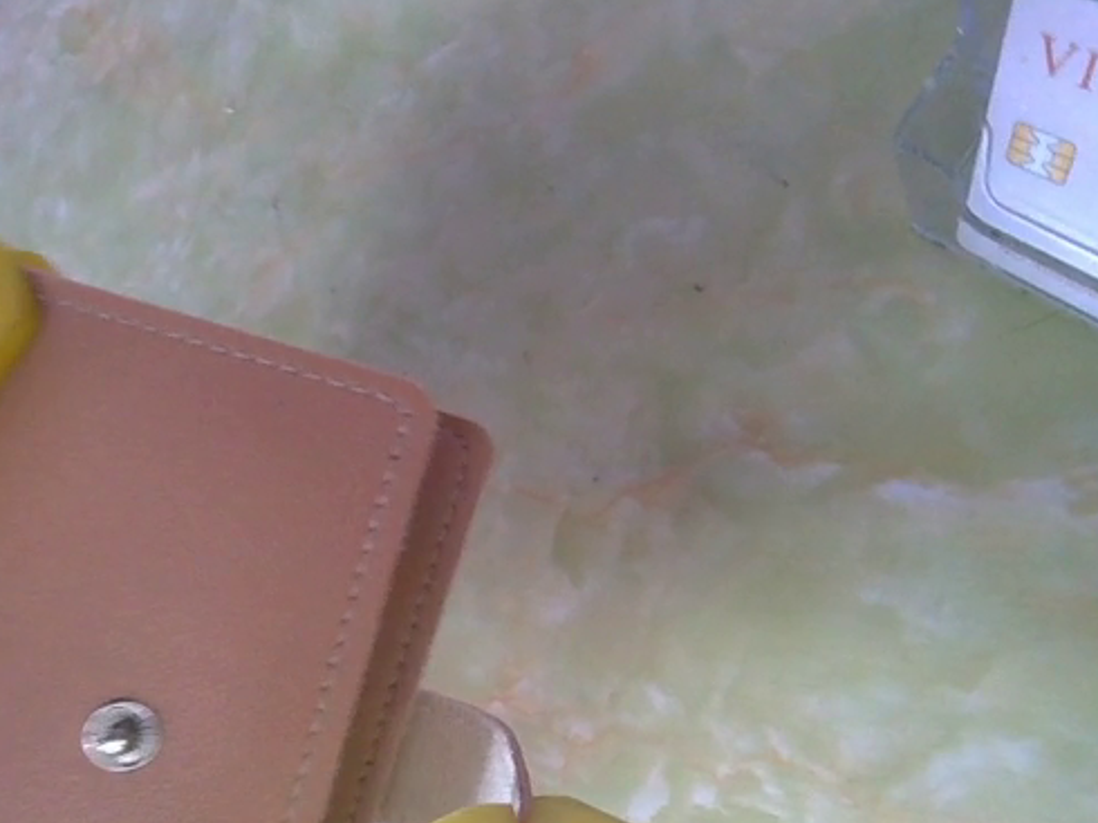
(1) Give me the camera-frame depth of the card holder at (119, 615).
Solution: 0.110 m
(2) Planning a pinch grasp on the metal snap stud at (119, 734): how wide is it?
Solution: 0.010 m
